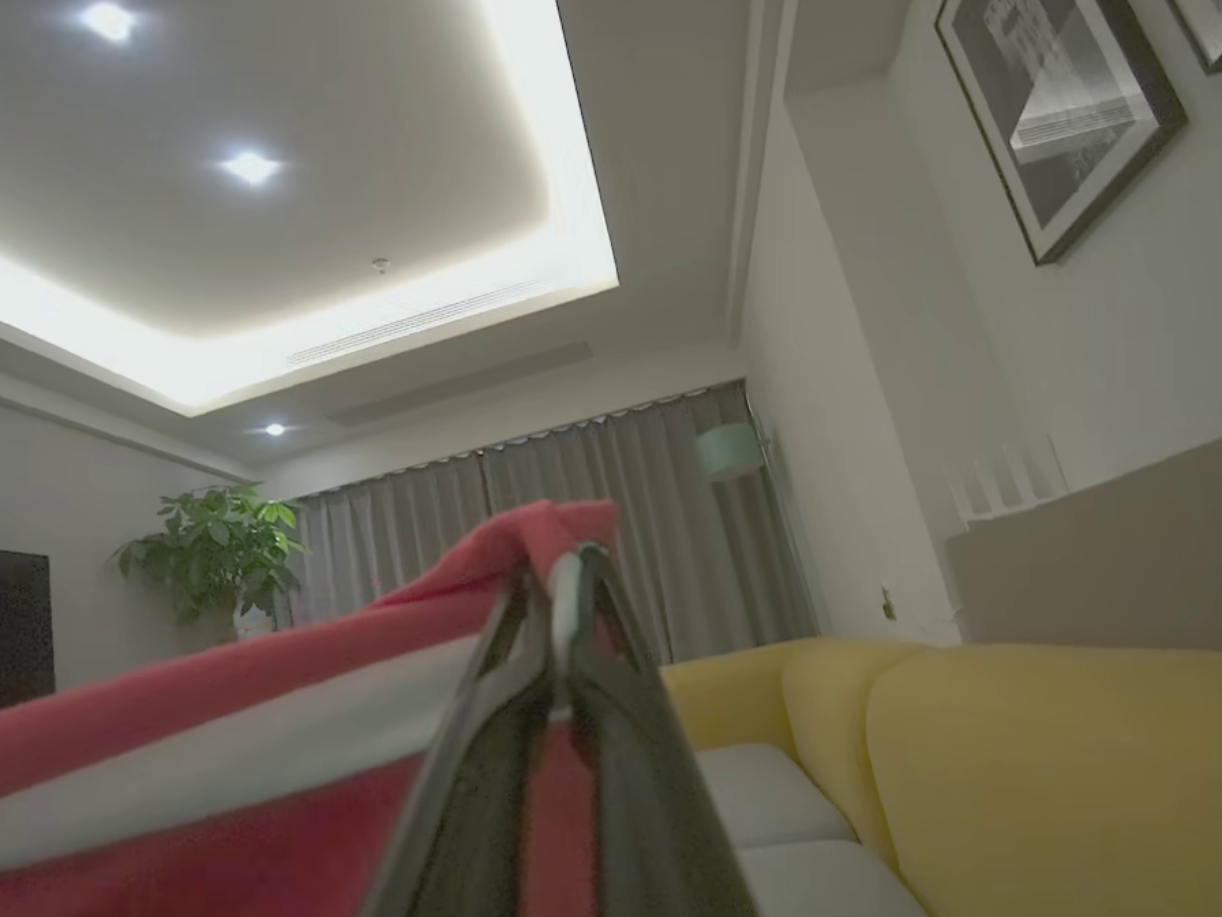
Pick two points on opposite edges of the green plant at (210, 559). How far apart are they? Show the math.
Real size ≈ 57.7 cm
Edges: (205, 489), (215, 609)
Apparent size = √((215 − 205)² + (609 − 489)²) = 120 px
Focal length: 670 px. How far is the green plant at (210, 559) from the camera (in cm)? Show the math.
Distance from the camera = focal length × real size / apparent size = 670 × 57.7 / 120 = 322.2 cm
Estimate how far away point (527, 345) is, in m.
3.490
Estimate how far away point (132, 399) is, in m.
3.099
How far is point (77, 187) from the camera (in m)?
2.065
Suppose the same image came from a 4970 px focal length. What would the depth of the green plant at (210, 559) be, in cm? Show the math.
Distance from the camera = focal length × real size / apparent size = 4970 × 57.7 / 120 = 2389.7 cm
